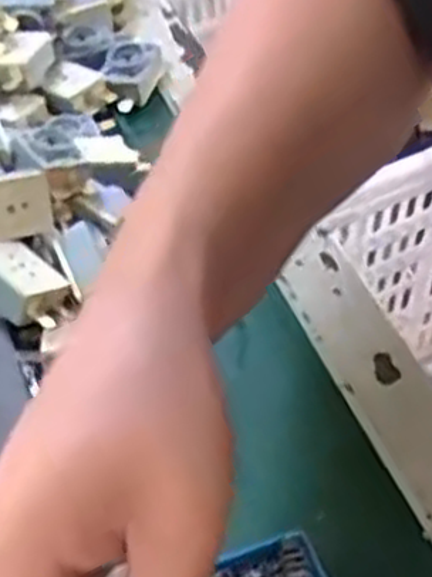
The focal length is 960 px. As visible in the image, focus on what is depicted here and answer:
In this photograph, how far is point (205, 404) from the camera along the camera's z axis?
9.57 inches

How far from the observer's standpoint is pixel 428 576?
361 millimetres

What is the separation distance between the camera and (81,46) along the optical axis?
0.57 meters

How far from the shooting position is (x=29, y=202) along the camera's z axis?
0.42 meters

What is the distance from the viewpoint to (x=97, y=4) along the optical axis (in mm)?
599

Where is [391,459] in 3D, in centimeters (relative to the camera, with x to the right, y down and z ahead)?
(7.2, 7.1, 39.8)

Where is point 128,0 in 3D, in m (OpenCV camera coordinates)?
(-0.056, -0.181, 0.615)

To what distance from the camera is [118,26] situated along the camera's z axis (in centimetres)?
60.8

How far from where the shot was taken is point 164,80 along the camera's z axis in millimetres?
582

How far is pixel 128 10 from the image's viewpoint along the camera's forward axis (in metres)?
0.61

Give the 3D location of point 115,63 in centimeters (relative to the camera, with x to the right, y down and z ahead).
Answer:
(-5.8, -12.9, 55.9)

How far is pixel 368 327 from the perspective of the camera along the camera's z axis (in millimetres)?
450
